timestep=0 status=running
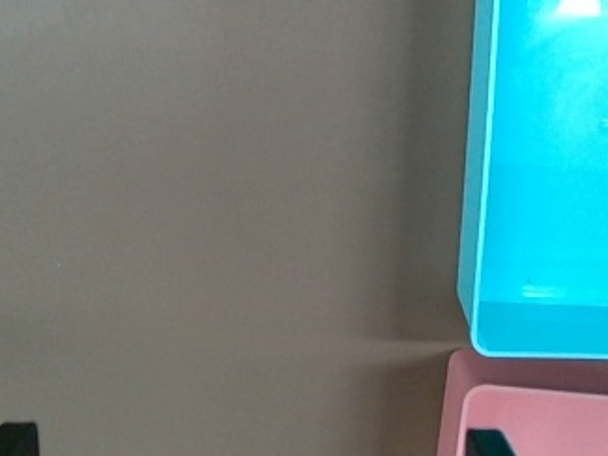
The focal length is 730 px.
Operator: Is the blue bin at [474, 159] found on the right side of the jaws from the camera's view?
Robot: yep
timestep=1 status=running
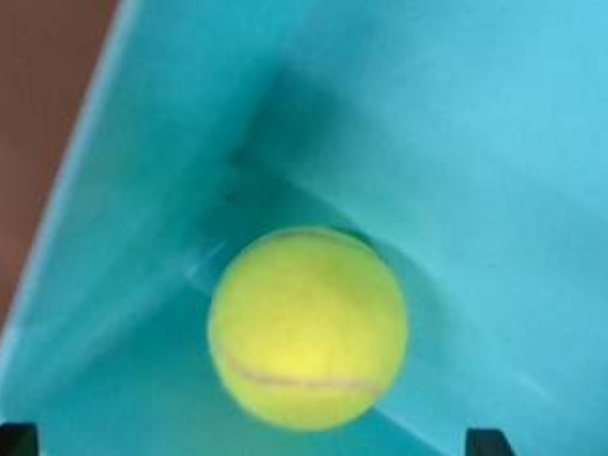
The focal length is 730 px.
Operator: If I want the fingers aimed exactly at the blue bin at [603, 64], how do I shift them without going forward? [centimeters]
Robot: I'd say 11.8 cm right and 9.0 cm up.
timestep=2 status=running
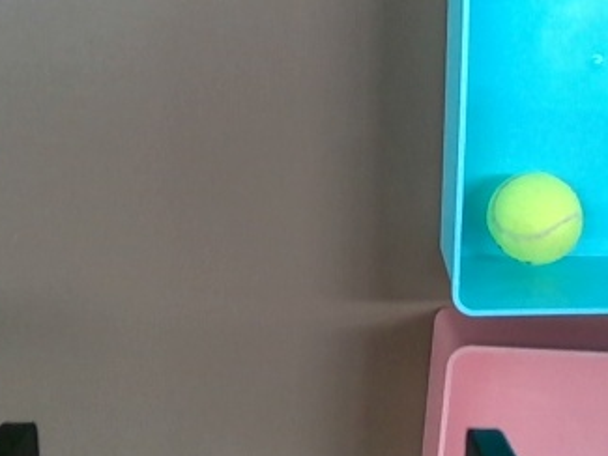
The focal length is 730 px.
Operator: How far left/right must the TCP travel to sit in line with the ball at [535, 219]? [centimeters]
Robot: About 16.7 cm right, I think.
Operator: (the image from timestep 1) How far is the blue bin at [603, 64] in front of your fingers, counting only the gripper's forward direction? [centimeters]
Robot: The blue bin at [603, 64] is 10.5 cm ahead.
